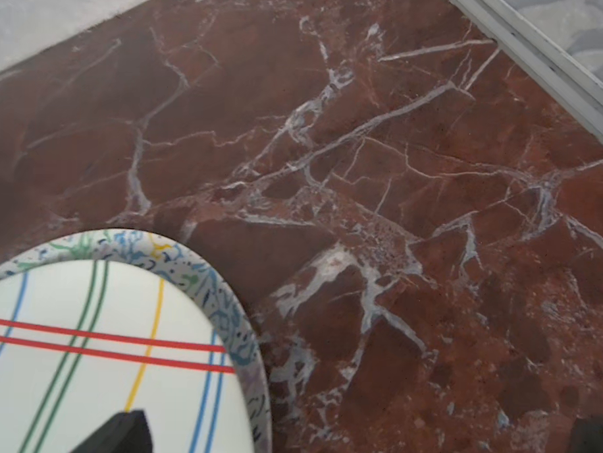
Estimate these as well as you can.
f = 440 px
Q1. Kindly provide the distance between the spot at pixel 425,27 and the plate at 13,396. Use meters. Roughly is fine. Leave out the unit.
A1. 0.33

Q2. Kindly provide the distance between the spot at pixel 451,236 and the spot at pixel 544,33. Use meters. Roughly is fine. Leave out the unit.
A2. 0.22

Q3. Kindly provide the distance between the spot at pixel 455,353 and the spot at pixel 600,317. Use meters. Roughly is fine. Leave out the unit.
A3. 0.07

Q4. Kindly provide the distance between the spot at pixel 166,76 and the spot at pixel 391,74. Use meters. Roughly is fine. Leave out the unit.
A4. 0.19

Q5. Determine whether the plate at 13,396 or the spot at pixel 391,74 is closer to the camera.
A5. plate at 13,396

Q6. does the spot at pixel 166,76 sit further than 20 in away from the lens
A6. No.

